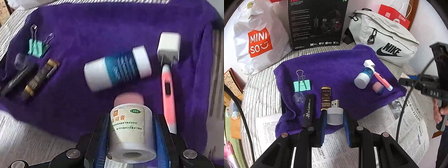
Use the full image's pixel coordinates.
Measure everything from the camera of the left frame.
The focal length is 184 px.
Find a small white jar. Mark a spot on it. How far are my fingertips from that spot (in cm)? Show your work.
Where the fingertips would meet: pixel (133, 122), depth ≈ 12.9 cm
Small white jar: pixel (131, 133), depth ≈ 9.9 cm
Forward = object depth − fingertip depth = 9.9 − 12.9 = -3.0 cm
Right of the fingertips ≈ -0.1 cm
Down from the fingertips ≈ -0.3 cm
Total distance = √(forward² + right² + down²) = √((-3.0)² + (-0.1)² + (-0.3)²) = 3.0 cm
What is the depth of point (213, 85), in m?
0.212
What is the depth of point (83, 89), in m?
0.240
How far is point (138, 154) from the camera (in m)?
0.109
